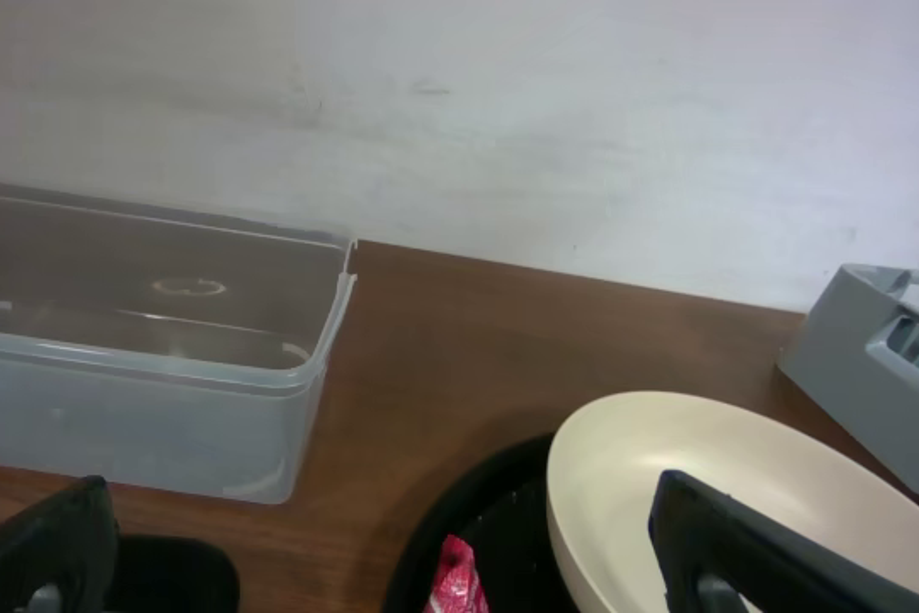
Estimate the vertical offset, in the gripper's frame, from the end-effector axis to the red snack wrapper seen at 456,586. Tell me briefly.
It's 14.2 centimeters down.
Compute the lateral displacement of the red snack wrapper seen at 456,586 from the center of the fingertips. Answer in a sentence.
Centering the tool tip on the red snack wrapper seen at 456,586 calls for a sideways translation of 3.0 centimeters to the right.
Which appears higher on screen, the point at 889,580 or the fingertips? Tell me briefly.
In the camera image, the fingertips appear higher than the point at 889,580.
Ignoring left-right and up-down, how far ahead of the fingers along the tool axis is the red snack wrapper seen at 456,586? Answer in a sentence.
The approach-axis offset between the TCP and the red snack wrapper seen at 456,586 is 9.1 centimeters.
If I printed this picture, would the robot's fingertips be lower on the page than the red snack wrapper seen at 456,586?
No.
